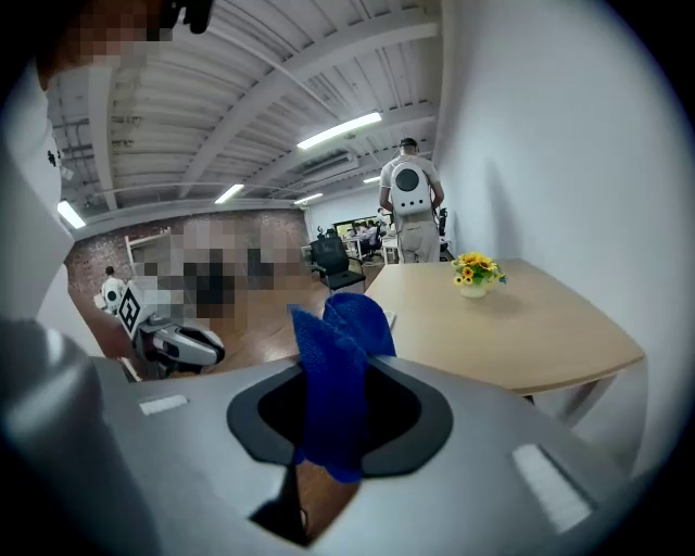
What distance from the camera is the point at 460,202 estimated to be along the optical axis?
216.5 centimetres

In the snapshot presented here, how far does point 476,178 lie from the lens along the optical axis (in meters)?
1.36

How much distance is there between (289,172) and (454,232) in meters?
4.15

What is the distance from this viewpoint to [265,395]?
0.06 metres

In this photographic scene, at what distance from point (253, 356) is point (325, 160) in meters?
4.22

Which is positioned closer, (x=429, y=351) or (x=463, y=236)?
(x=429, y=351)

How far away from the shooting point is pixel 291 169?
11.857 ft

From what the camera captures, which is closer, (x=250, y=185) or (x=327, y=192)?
(x=250, y=185)

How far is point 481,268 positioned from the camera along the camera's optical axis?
49.4 centimetres

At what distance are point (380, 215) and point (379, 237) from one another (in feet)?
2.56

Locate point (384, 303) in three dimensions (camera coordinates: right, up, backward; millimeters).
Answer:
(157, -126, -663)

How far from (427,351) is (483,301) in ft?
1.12

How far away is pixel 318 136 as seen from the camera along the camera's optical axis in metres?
1.70

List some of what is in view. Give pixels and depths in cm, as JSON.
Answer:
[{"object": "cloth", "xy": [331, 375], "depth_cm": 8.0}]

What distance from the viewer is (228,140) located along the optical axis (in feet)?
5.05

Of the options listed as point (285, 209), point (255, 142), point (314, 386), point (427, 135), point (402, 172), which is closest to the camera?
point (314, 386)

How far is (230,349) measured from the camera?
160.0cm

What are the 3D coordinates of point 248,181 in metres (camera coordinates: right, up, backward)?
(-2.501, 2.312, -3.468)
